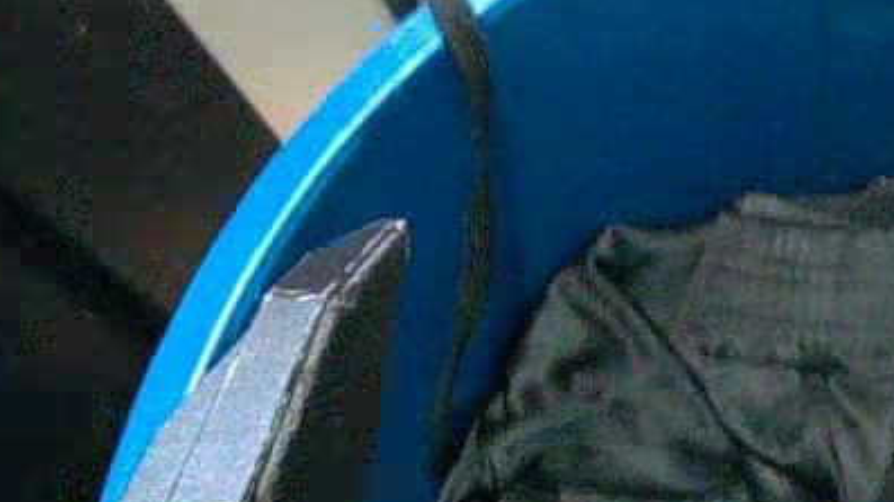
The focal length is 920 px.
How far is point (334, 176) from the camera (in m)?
0.211
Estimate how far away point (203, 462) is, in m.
0.070
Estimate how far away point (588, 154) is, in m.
0.268
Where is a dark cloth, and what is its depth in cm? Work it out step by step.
Position in the image: (687, 422)
Endpoints: (469, 437), (892, 437)
Size in the image = 892 - 469 = 423 px
Real size ≈ 12.2 cm
Distance from the camera = focal length × real size / size in the image = 920 × 12.2 / 423 = 26.5 cm
